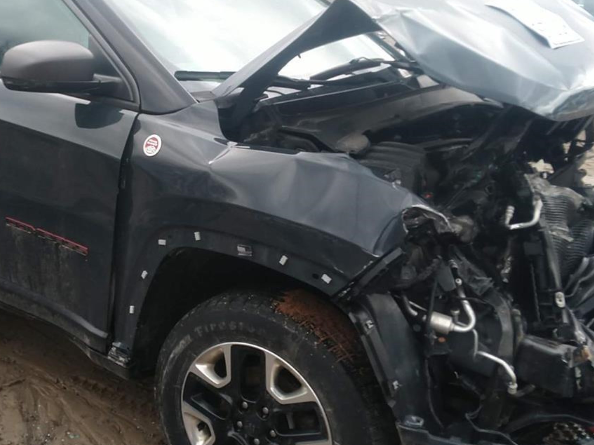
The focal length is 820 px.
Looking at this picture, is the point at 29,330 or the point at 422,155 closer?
the point at 422,155

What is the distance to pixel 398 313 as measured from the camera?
239 centimetres

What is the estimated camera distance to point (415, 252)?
239cm

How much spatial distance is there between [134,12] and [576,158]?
183cm

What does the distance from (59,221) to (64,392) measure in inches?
36.6

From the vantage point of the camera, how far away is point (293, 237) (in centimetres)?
243

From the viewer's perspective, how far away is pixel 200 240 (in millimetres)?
2609

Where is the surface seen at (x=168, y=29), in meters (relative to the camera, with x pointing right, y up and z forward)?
(-0.47, 0.72, 3.00)

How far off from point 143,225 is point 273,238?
1.66 ft

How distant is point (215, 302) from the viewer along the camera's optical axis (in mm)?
2696

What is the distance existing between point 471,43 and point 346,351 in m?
1.01

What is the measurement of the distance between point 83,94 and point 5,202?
0.57 meters

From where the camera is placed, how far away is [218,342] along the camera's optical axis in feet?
8.71

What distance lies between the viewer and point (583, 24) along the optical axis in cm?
324

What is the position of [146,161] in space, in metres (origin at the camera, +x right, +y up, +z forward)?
(-0.50, 0.20, 2.68)

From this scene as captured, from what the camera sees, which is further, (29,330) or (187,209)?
(29,330)

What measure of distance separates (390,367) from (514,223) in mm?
790

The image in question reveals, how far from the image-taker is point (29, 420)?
323 cm

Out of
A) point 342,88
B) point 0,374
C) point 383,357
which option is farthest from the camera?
point 0,374

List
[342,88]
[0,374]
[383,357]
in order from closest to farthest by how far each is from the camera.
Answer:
[383,357]
[342,88]
[0,374]

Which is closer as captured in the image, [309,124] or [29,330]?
[309,124]

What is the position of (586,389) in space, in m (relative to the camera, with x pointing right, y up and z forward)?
(0.81, -0.47, 2.48)

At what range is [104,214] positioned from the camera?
2.78 metres
